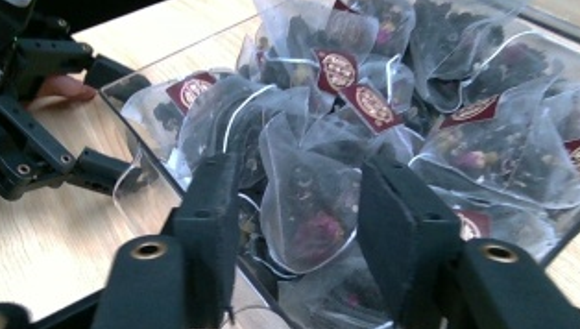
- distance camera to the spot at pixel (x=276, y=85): 150mm
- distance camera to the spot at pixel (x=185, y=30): 351mm
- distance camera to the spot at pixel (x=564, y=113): 141mm
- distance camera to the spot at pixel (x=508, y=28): 167mm
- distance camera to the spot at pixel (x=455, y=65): 172mm
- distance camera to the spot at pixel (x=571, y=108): 143mm
